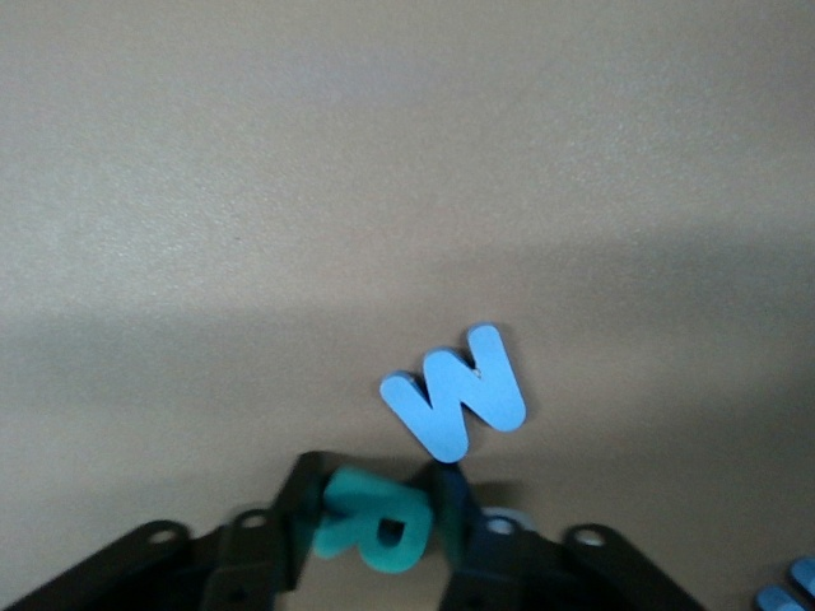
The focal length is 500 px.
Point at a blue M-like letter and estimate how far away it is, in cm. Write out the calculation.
Position in the image: (488, 388)
Edge pixels: (407, 426), (510, 368)
Span in the image = √((510 - 407)² + (426 - 368)²) = 118 px
True span ≈ 3.5 cm
Distance from the camera = focal length · true span / span in the image = 500 · 3.5 / 118 = 14.8 cm
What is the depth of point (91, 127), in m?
0.147
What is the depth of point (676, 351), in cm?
14.5
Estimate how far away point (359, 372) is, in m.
0.151
